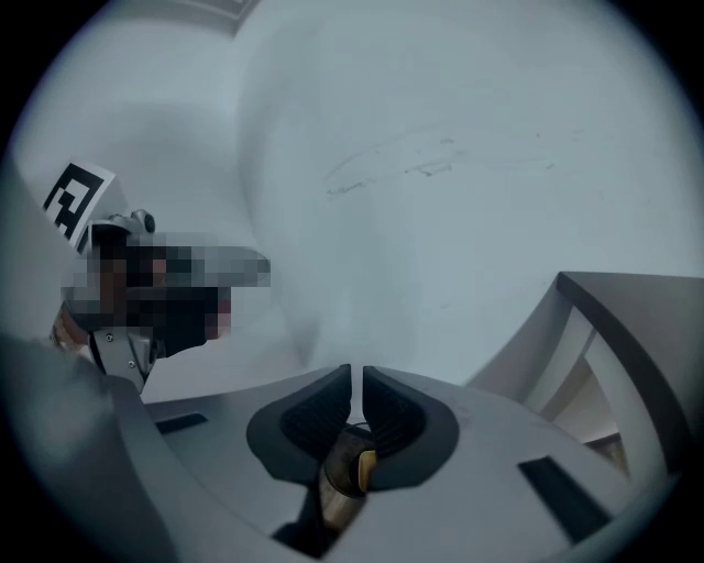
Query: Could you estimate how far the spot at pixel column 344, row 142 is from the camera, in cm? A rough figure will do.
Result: 21 centimetres
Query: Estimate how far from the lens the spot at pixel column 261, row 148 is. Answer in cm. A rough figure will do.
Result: 27 centimetres
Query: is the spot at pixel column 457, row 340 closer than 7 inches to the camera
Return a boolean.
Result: false
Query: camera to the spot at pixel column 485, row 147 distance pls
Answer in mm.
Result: 134 millimetres
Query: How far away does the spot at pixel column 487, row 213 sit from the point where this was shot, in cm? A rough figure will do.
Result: 16 centimetres
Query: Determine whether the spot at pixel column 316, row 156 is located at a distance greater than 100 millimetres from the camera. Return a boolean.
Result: true
